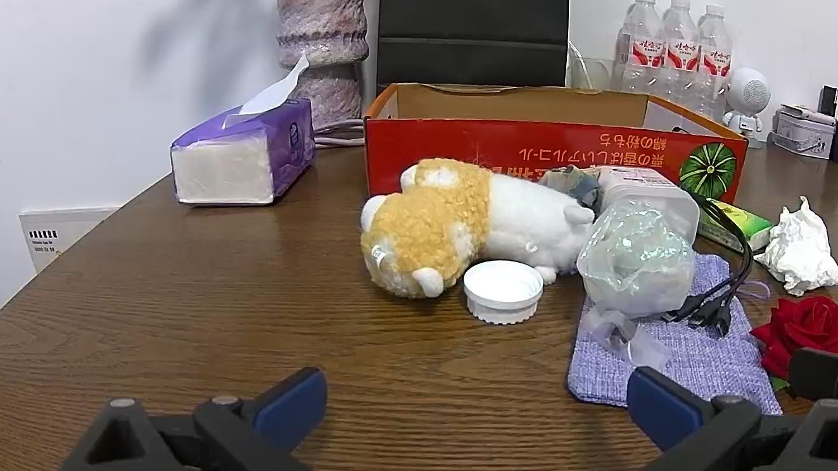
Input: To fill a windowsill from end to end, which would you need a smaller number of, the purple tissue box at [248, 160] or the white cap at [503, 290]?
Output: The purple tissue box
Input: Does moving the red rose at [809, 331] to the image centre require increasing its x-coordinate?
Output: No
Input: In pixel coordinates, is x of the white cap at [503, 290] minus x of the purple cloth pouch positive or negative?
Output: Negative
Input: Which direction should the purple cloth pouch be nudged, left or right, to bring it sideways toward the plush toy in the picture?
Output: Left
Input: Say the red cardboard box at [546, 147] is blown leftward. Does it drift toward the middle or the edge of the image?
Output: The middle
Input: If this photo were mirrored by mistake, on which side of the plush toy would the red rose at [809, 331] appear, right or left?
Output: Left
